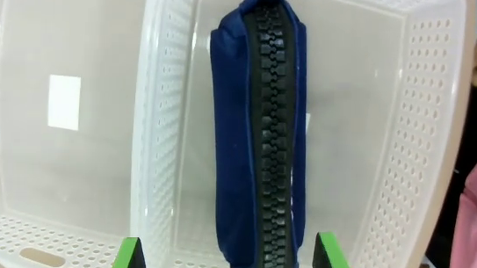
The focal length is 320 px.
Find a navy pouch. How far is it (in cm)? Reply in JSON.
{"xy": [257, 42], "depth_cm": 17.2}
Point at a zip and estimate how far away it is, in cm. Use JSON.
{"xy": [268, 23], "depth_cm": 17.5}
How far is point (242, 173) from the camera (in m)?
0.232
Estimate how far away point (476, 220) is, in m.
0.317
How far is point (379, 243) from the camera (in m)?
0.256
